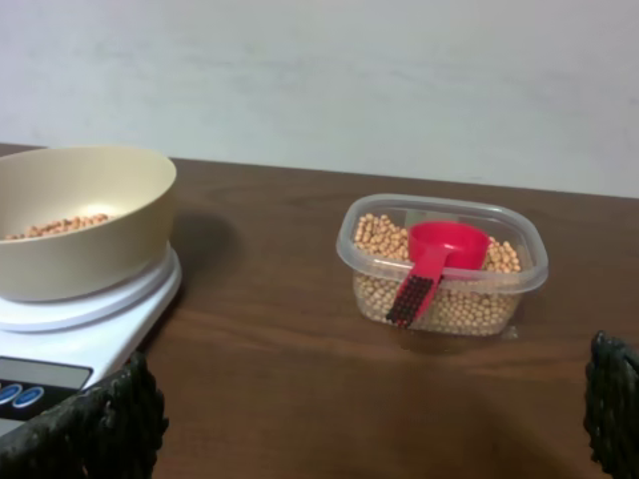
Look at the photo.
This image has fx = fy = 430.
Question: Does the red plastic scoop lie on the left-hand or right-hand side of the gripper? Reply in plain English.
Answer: Right, judging by the image.

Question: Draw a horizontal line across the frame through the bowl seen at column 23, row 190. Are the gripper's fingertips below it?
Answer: Yes.

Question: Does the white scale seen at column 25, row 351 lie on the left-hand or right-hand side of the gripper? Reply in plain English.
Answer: Left, judging by the image.

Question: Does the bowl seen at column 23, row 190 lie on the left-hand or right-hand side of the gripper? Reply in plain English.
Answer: Left, judging by the image.

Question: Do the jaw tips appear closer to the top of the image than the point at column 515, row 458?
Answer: Yes.

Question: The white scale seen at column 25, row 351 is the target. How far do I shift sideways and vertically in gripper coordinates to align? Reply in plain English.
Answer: You'd move 8.8 in to the left and 4.6 in down.

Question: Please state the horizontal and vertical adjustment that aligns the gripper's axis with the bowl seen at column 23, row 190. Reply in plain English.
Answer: The sideways and vertical offset from the gripper's axis to the bowl seen at column 23, row 190 is 11.2 in to the left and 1.7 in down.

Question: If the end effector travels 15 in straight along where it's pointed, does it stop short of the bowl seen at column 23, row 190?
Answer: No.

